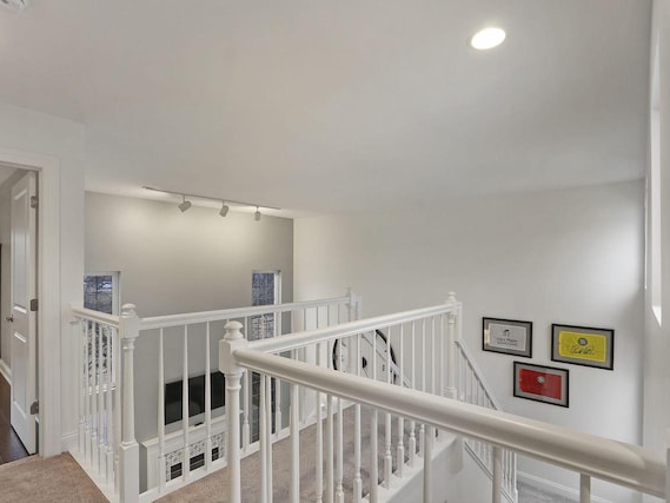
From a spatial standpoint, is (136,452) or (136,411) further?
(136,411)

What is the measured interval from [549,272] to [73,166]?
182 inches

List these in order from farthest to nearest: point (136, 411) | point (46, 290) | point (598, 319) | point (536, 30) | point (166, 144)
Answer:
point (136, 411) → point (598, 319) → point (166, 144) → point (46, 290) → point (536, 30)

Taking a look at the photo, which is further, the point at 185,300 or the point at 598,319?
the point at 185,300

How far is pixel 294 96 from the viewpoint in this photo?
201 centimetres

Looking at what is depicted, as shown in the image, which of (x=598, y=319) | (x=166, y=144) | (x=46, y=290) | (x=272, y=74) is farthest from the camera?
(x=598, y=319)

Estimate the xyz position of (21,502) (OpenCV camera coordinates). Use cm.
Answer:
(-162, 130, 190)

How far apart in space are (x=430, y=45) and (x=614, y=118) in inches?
59.9

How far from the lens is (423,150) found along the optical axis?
9.35 ft

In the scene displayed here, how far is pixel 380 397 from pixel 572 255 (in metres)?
4.03

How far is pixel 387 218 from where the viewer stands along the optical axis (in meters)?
5.54

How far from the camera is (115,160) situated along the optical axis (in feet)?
10.5

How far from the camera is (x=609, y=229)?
3744 millimetres

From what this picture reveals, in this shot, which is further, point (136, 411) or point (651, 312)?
point (136, 411)

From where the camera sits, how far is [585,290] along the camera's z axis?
3.86 m

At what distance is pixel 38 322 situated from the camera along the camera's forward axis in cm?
234

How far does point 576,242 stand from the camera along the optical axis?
3938 millimetres

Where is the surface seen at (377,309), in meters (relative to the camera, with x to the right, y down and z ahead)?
(0.67, 0.90, 5.54)

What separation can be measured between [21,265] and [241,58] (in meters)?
2.31

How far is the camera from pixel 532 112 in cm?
215

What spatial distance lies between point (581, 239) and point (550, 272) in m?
0.48

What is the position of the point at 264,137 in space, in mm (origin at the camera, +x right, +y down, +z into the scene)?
(-514, -836, 2629)

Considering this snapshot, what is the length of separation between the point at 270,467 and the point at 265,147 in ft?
7.47
